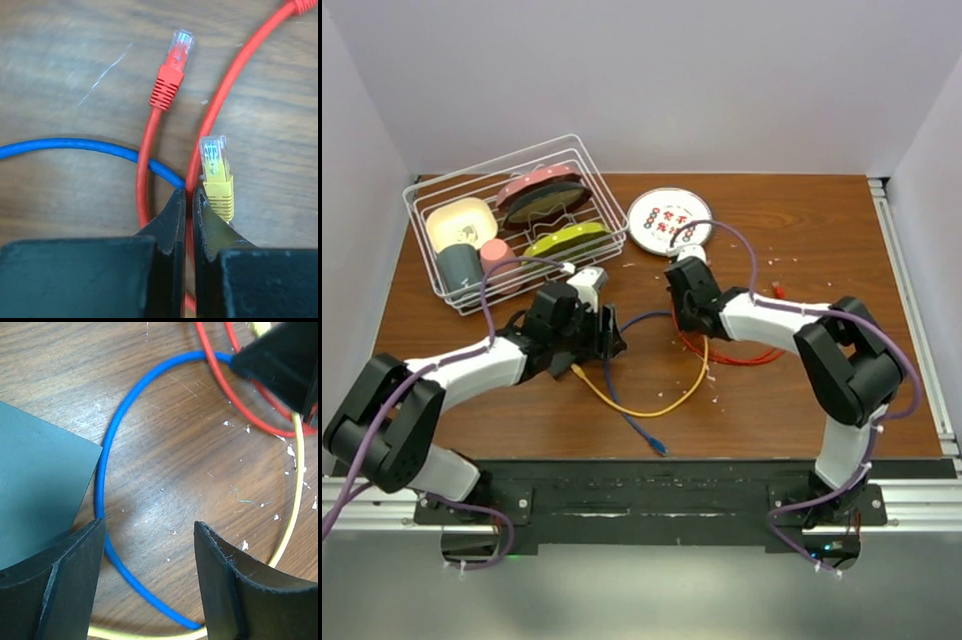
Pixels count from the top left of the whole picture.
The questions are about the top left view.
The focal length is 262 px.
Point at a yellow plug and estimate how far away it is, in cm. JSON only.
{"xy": [215, 169], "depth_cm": 12.6}
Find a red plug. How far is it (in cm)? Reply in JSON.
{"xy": [174, 66], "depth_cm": 14.0}
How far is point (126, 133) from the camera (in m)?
0.15
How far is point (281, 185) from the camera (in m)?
0.16
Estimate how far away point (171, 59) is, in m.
0.14
